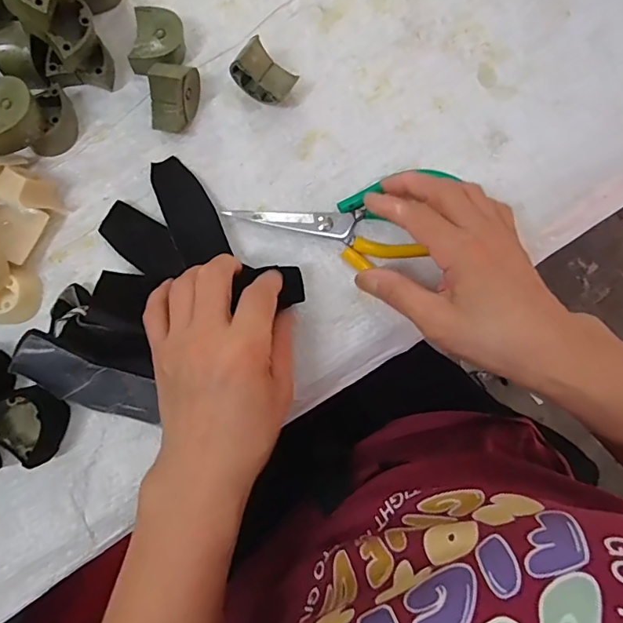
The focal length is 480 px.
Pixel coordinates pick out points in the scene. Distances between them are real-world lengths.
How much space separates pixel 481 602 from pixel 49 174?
14.36 inches

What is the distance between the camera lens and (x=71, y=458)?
334 millimetres

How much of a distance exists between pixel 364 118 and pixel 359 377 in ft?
0.659

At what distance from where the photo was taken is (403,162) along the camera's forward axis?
37.1cm

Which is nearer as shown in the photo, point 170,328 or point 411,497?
point 170,328

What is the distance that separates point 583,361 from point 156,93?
12.67 inches

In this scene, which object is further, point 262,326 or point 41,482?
point 41,482

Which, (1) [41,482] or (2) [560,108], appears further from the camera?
(2) [560,108]

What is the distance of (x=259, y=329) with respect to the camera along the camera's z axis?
273 mm

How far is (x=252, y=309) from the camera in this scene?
0.278m

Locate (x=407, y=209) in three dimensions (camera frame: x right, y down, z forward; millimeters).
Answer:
(59, -66, 306)

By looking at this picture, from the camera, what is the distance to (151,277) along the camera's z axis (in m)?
0.339

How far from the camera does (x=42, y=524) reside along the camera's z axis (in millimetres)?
325

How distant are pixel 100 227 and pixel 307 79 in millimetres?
202

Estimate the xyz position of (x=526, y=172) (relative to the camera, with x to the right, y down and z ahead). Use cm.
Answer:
(16.3, -11.0, 38.0)

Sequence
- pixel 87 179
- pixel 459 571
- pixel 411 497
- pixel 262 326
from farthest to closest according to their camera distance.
1. pixel 87 179
2. pixel 411 497
3. pixel 262 326
4. pixel 459 571

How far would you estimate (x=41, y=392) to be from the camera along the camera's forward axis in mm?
311

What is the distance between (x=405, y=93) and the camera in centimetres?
37.8

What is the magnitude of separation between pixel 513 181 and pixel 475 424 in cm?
19.7

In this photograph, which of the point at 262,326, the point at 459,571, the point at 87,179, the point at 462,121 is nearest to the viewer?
the point at 459,571

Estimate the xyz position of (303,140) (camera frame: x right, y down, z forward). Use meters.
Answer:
(-0.007, -0.136, 0.366)

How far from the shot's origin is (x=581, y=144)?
0.390 meters

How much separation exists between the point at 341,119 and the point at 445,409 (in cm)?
25.9
